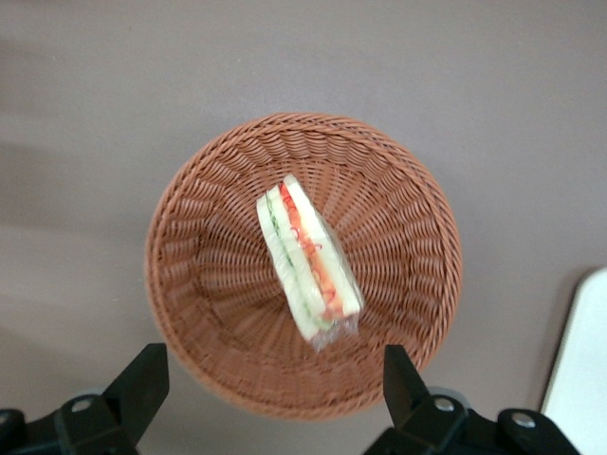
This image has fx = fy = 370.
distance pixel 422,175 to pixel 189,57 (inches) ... 10.1
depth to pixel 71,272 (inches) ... 15.7
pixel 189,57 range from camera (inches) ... 14.4
